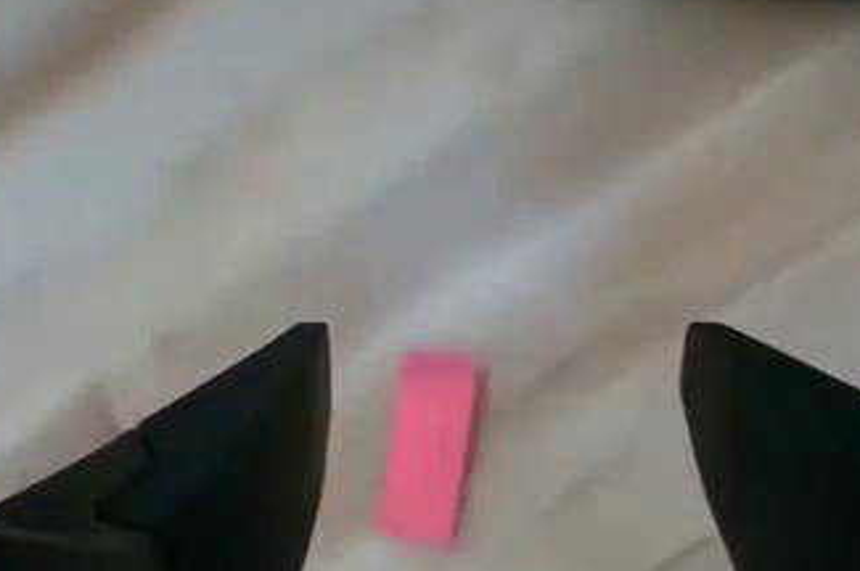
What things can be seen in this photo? A small pink block, two black gripper fingers and a pale surface with brown and grey streaks are in view.
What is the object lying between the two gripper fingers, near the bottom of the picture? It is a small pink rectangular block that looks like an eraser.
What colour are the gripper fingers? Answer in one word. Black
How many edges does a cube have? Twelve edges
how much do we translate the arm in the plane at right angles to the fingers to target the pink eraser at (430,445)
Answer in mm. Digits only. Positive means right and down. (-12, +75)
